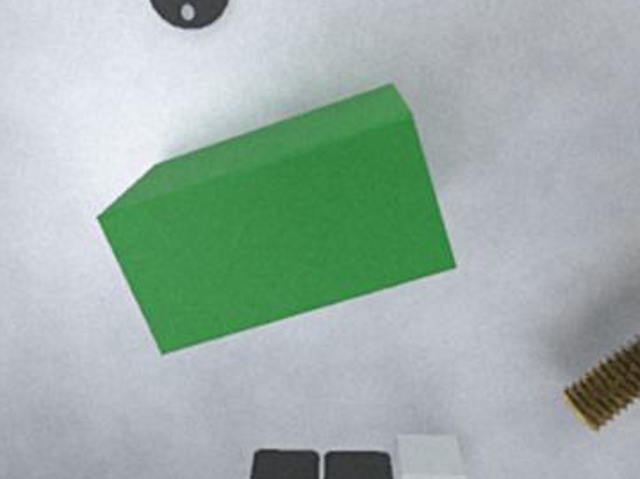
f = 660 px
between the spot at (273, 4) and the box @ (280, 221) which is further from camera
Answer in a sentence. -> That's the spot at (273, 4).
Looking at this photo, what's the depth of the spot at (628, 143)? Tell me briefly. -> 18.8 centimetres.
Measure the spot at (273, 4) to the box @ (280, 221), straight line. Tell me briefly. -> Somewhere around 6.8 centimetres.
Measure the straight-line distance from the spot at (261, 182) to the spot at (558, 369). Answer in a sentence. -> That's roughly 12.7 centimetres.
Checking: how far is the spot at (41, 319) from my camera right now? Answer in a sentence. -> It's roughly 21.2 centimetres from the lens.
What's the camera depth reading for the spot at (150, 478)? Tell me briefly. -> 23.2 centimetres from the camera.
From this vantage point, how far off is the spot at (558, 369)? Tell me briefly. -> 21.3 centimetres or so.
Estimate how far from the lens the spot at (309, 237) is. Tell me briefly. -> Looks like 14.5 centimetres.
